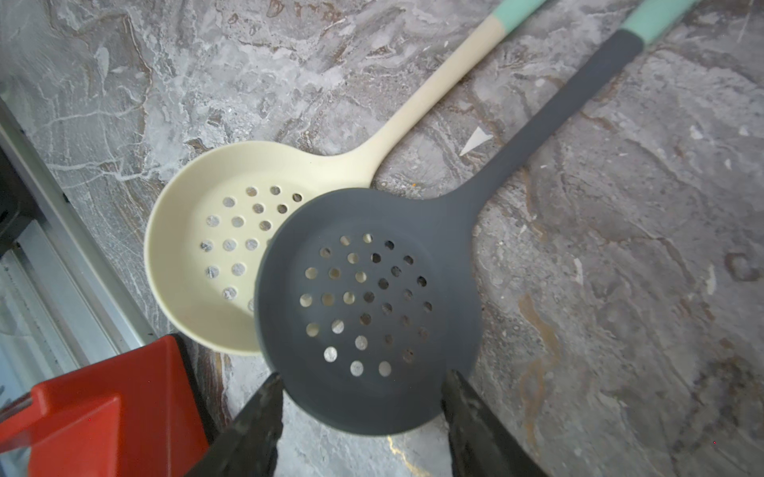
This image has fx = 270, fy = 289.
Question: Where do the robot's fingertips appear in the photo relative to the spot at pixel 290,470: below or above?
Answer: In the photo, the robot's fingertips are above the spot at pixel 290,470.

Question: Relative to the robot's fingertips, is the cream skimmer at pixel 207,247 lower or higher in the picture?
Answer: The cream skimmer at pixel 207,247 is higher in the picture.

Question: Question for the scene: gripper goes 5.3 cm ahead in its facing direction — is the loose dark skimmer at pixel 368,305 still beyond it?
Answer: No.

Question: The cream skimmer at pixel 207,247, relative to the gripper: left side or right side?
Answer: Confirmed: left.

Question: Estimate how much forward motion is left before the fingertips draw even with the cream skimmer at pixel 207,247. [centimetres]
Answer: 6 cm or so.

